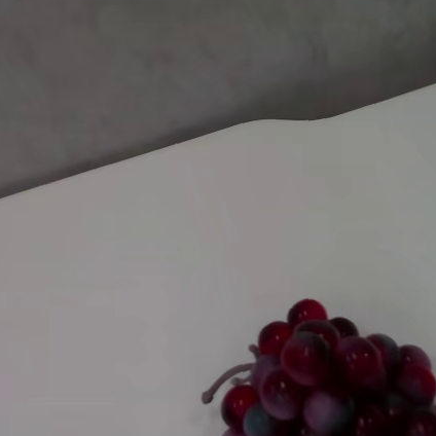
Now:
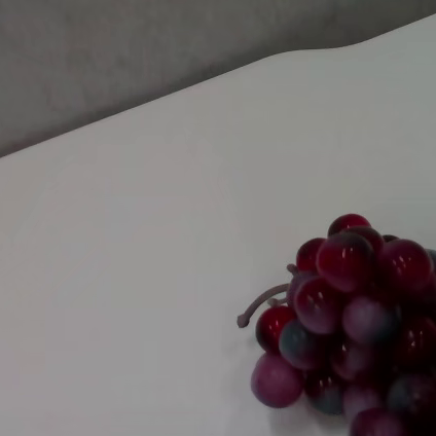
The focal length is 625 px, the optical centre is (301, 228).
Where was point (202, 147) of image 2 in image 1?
[177, 212]
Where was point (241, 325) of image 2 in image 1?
[205, 401]
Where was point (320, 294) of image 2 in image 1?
[282, 384]
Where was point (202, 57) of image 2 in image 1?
[180, 119]
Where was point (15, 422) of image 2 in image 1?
out of view
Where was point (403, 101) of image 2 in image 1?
[366, 181]
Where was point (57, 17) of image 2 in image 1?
[44, 81]
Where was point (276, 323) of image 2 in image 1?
[240, 402]
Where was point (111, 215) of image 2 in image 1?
[87, 275]
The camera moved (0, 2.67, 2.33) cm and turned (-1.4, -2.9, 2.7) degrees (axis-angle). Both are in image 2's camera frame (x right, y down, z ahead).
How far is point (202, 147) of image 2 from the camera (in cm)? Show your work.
In image 1: (177, 212)
Lens distortion: small
With the camera's turn undone = (177, 212) rotated by (1.4, 2.9, -2.7) degrees = (209, 202)
Parallax in y = 202 - 147 = 55 px
Pixels from centre = 202 - 228 = -26 px
Depth = (focal length * move down - pixels from centre * move ahead) / parallax = (625 * 2.67 - (-26) * 2.33) / 55 = (1668.75 - (-60.58)) / 55 = 1729.33 / 55 = 31.4 cm
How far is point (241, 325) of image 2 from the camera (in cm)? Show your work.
In image 1: (205, 401)
Lens distortion: small
With the camera's turn undone = (205, 401) rotated by (1.4, 2.9, -2.7) degrees = (245, 387)
Parallax in y = 387 - 325 = 62 px
Pixels from centre = 387 - 228 = 159 px
Depth = (focal length * move down - pixels from centre * move ahead) / parallax = (625 * 2.67 - 159 * 2.33) / 62 = (1668.75 - 370.47) / 62 = 1298.28 / 62 = 20.9 cm
